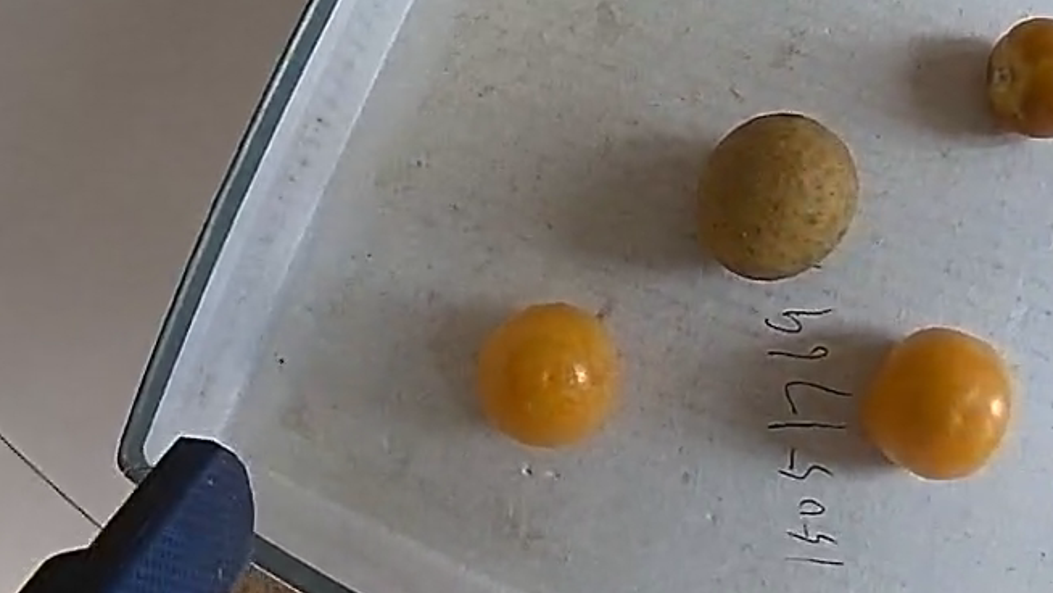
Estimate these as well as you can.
From this photo, how wide is the yellow tomato at <546, 368>?
A. 0.9 inches
B. 3.6 inches
C. 1.4 inches
D. 2.3 inches
Answer: A. 0.9 inches
What's the range from the camera to the yellow tomato at <546, 368>?
A. 20.2 inches
B. 6.0 inches
C. 11.0 inches
D. 36.9 inches
Answer: B. 6.0 inches
